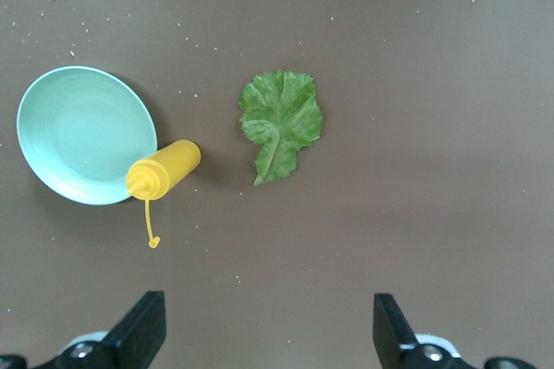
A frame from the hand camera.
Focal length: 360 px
Question: Quick one: tapping the lettuce leaf to move it nearer the yellow squeeze bottle at pixel (153, 174). left or right side, as seen in the image?
Answer: Right.

Question: In pixel coordinates with the origin at the top-left and y increasing downward, which has the larger y value: the lettuce leaf or the yellow squeeze bottle at pixel (153, 174)?
Answer: The yellow squeeze bottle.

Question: If the arm jogs its gripper a bit to the left in the camera image, does that move it away from or toward the yellow squeeze bottle at pixel (153, 174)?
Answer: Toward.

